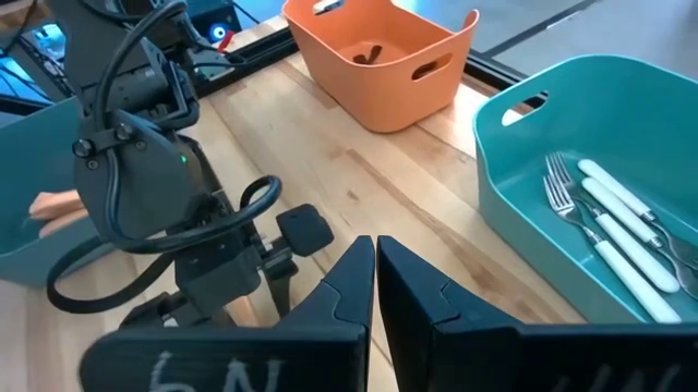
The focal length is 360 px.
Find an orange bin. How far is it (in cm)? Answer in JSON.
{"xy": [390, 86], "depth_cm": 41.9}
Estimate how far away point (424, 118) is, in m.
0.504
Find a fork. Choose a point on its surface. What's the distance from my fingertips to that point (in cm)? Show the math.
Where the fingertips would meet: pixel (381, 253), depth ≈ 10.9 cm
Fork: pixel (658, 273), depth ≈ 30.7 cm
Ahead = object depth - fingertip depth = 30.7 - 10.9 = 19.8 cm
Right of the fingertips ≈ 26.1 cm
Down from the fingertips ≈ 5.2 cm
Straight-line distance = √(ahead² + right² + down²) = √(19.8² + 26.1² + 5.2²) = 33.2 cm
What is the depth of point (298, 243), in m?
0.303
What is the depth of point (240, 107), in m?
0.599
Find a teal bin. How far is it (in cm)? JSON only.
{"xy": [616, 119], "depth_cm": 36.4}
